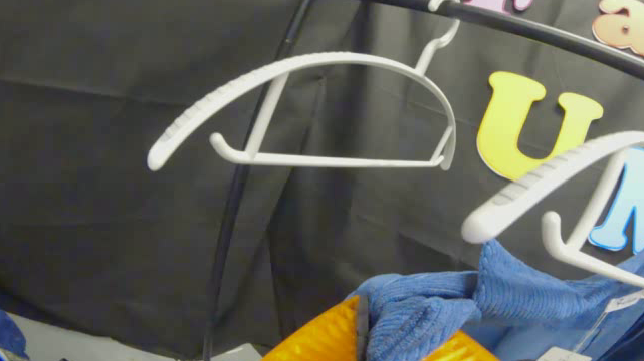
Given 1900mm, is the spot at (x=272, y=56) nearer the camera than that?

Yep

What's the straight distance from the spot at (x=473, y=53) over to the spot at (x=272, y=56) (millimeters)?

Somewhere around 595mm.

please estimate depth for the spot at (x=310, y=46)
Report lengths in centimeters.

I'd estimate 87.8cm.

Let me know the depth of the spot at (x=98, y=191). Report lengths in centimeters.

It's about 64.9cm away.

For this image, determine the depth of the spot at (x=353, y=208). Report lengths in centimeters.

Somewhere near 89.9cm.

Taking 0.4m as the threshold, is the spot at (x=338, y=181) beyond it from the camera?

Yep

